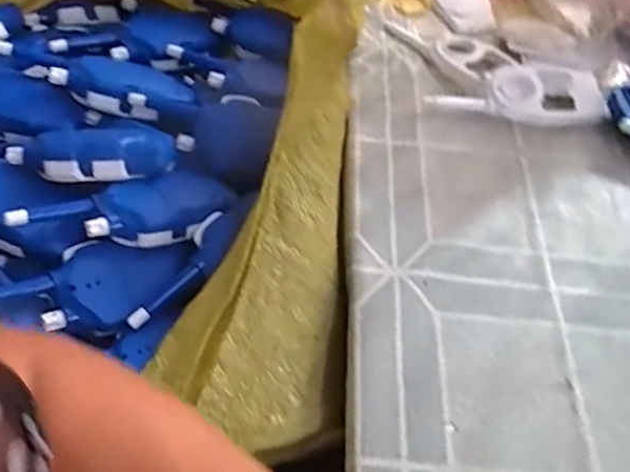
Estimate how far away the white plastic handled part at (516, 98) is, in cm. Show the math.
Endpoints: (424, 97), (596, 122)
Actual size ≈ 15.2 cm
Size in the image = sqrt((596 - 424)^2 + (122 - 97)^2) = 174 px
Focal length ≈ 590 px
Distance from the camera = focal length * actual size / size in the image = 590 * 15.2 / 174 = 51.5 cm
